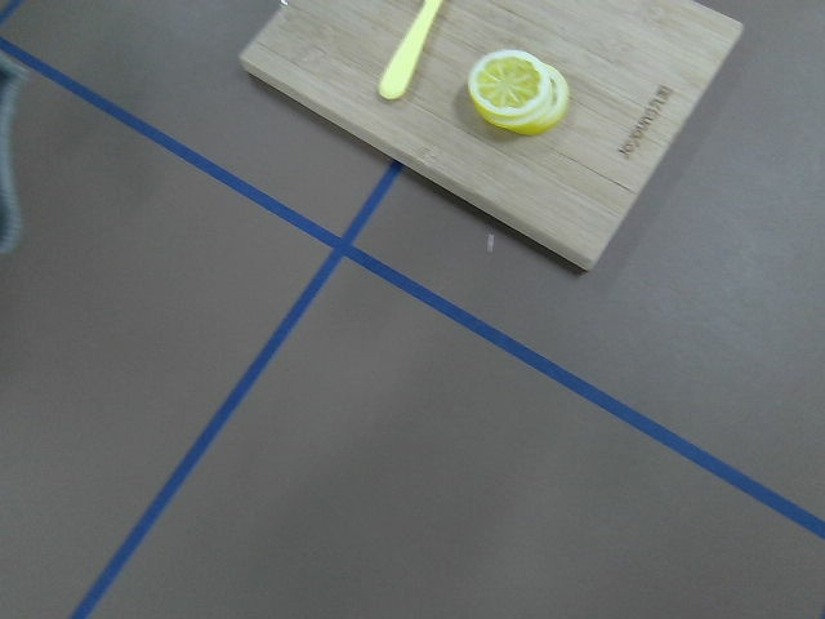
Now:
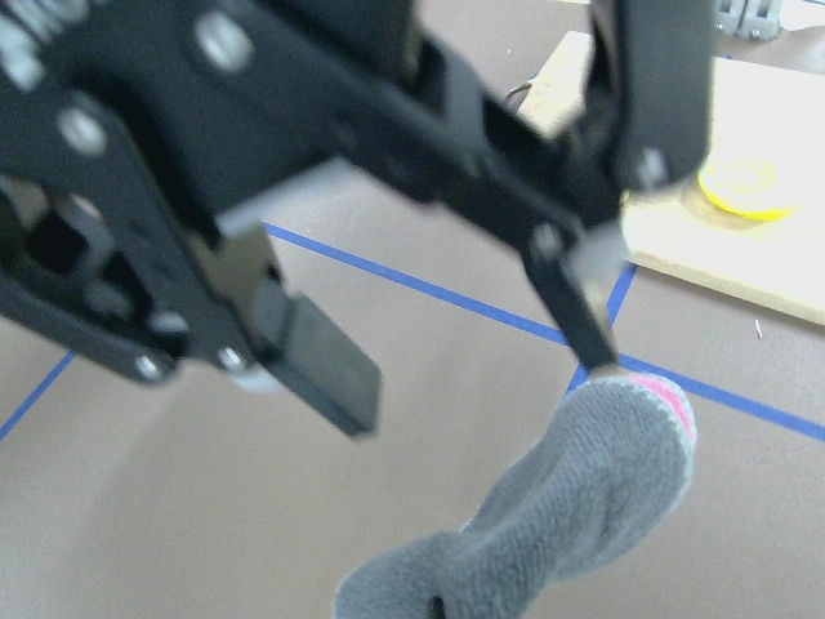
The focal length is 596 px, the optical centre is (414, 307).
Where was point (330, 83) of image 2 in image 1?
moved
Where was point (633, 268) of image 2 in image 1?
[398, 167]
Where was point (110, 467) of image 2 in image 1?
out of view
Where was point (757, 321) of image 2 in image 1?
[491, 235]
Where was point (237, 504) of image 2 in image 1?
out of view
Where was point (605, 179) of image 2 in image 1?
moved
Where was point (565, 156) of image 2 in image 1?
moved
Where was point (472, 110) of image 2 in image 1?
moved
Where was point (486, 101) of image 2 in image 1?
out of view
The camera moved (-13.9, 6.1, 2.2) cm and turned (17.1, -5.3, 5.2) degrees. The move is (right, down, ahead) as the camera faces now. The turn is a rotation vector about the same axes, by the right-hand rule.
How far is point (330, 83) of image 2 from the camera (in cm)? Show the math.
Same point in image 1: it moved, so can't triangulate
Estimated depth ≈ 8.3 cm
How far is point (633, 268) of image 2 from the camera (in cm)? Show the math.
Same point in image 1: (398, 167)
Lens distortion: small
With the camera's turn undone = (398, 167) rotated by (-17.1, 5.3, -5.2) degrees = (449, 347)
Disparity in x = 449 − 633 = -184 px
Pixels from centre = 449 − 414 = 35 px
Depth = (focal length × move right − pixels from centre × move ahead) ÷ disparity = (596 × (-13.9) − 35 × 2.2) ÷ (-184) = (-8284.4 − 77) ÷ (-184) = -8361.4 ÷ (-184) = 45.4 cm
